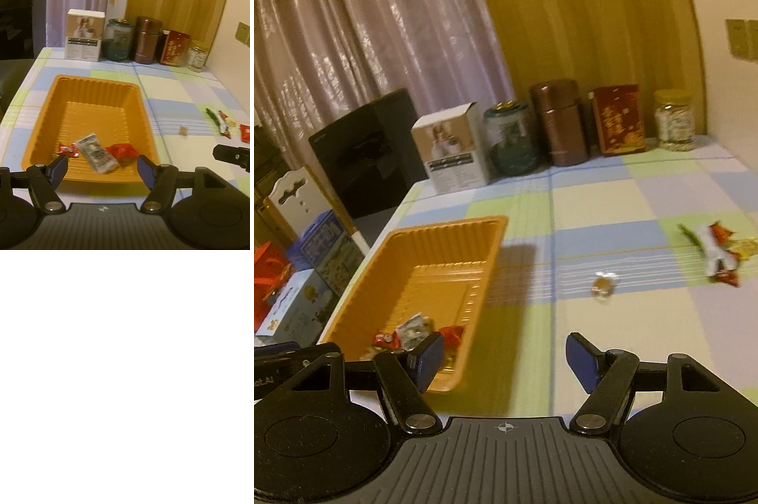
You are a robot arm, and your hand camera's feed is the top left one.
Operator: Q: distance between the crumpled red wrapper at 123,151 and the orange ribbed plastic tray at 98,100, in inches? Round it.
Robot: 7 inches
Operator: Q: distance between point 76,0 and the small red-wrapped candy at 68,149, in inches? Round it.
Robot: 56 inches
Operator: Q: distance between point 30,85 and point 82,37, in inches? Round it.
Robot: 10 inches
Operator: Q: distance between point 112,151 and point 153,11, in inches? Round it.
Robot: 25 inches
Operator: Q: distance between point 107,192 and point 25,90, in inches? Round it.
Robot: 14 inches
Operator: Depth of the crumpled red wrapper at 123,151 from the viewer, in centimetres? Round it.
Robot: 30 centimetres
